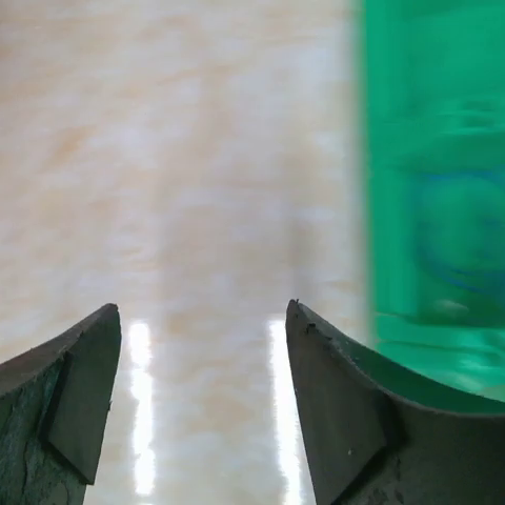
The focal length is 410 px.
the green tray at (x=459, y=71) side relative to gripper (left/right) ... right
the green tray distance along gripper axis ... 205 millimeters
